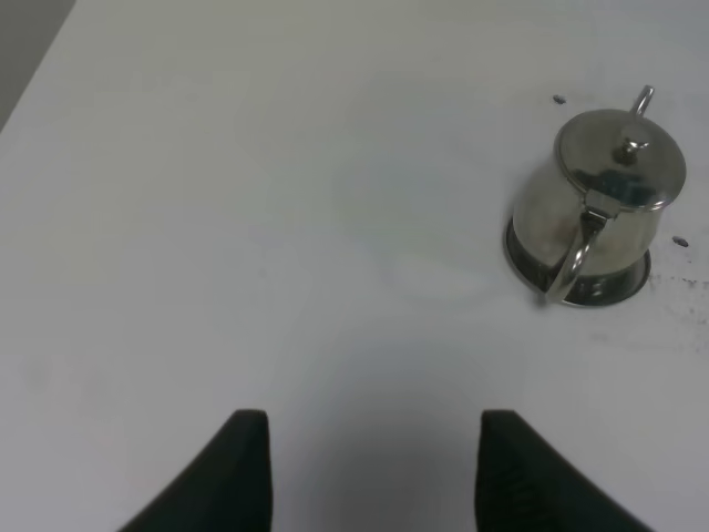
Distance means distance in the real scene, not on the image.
Query: Let me check the distance from the spot at pixel column 598, row 310 to the spot at pixel column 513, row 128. Reply in plain English.
Result: The distance separating the spot at pixel column 598, row 310 and the spot at pixel column 513, row 128 is roughly 0.167 m.
Query: Let me check the distance from the spot at pixel column 320, row 504 to the spot at pixel column 345, row 498. Reply in plain English.
Result: The distance separating the spot at pixel column 320, row 504 and the spot at pixel column 345, row 498 is roughly 0.013 m.
Query: Let me check the distance from the spot at pixel column 492, row 52 to the spot at pixel column 238, row 165. Reply in plain English.
Result: The distance separating the spot at pixel column 492, row 52 and the spot at pixel column 238, row 165 is roughly 0.245 m.
Query: From where the camera is, is the spot at pixel column 476, row 259 the more distant one compared to the spot at pixel column 513, row 128? Answer yes or no.
Result: no
Query: What distance separates the spot at pixel column 238, row 165 from the camera? Reply in plain English.
Result: The scene depth at the spot at pixel column 238, row 165 is 0.478 m.
